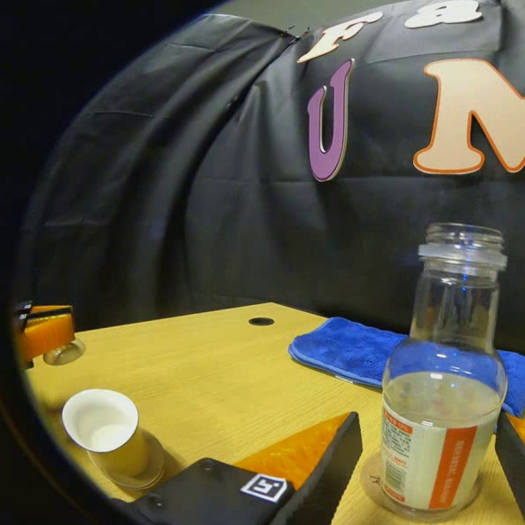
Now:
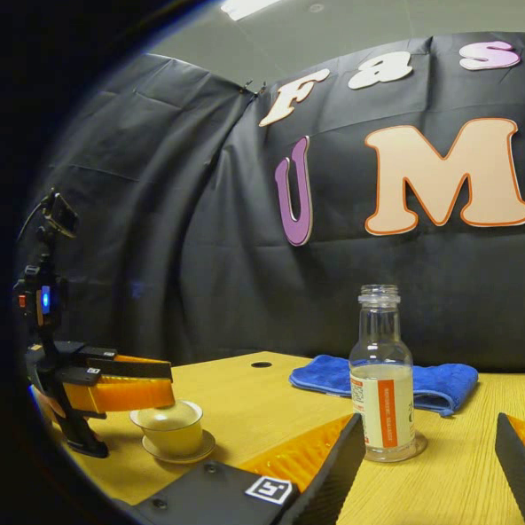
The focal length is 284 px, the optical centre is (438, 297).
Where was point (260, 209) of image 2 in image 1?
[285, 141]
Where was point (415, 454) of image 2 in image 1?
[464, 506]
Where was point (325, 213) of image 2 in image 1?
[362, 144]
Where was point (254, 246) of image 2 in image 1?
[273, 180]
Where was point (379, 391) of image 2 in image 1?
[445, 443]
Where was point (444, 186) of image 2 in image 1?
[523, 128]
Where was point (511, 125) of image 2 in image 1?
out of view
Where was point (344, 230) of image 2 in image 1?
[383, 165]
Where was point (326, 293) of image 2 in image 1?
[354, 239]
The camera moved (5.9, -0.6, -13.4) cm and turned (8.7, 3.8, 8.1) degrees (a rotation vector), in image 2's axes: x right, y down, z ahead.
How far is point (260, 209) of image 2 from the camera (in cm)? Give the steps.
In image 1: (285, 141)
Lens distortion: too large to triangulate
Estimated depth ≈ 75.3 cm
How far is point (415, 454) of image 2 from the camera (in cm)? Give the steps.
In image 1: (464, 506)
Lens distortion: too large to triangulate
Estimated depth ≈ 25.9 cm
